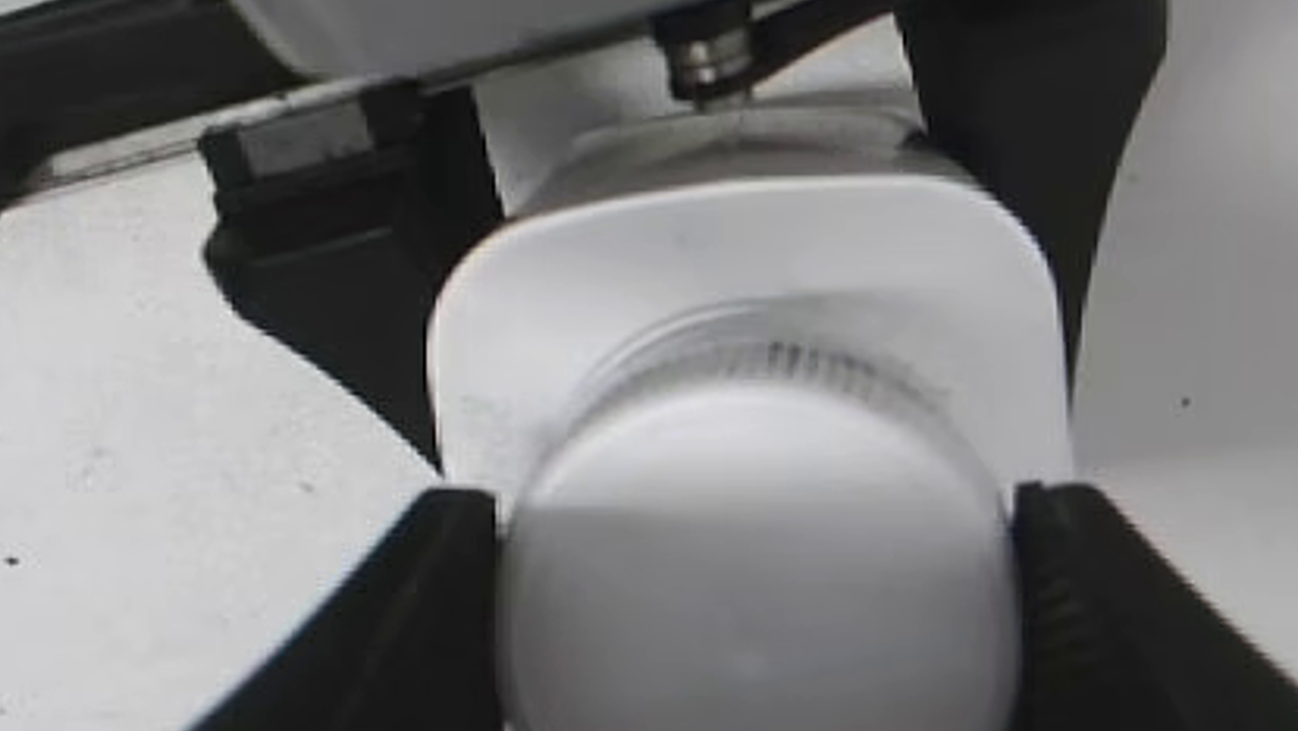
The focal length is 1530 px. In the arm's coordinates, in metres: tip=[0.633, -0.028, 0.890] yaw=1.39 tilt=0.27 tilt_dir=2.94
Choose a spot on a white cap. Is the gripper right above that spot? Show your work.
White cap: pixel (754, 632)
Spot straight below the gripper: (760, 606)
Gap right in the picture ~ -0.001 m
Gap up in the picture ~ 0.002 m
Picture right, in the arm's axes = (cos(yaw), sin(yaw)) = (cos(1.39), sin(1.39)) = (0.180, 0.984)
Picture up, in the arm's axes = (-sin(yaw), cos(yaw)) = (-0.984, 0.180)
Move = gap right * picture right + gap up * picture up = -0.001 * (0.180, 0.984) + 0.002 * (-0.984, 0.180) = (-0.002, -0.001) m
Target = tip + move = (0.633, -0.028) + (-0.002, -0.001) = (0.631, -0.029) m
Distance to move = sqrt((-0.002)**2 + (-0.001)**2) = 0.002 m
Lined up (within 0.02 m)? 0.002 < 0.02, so yes
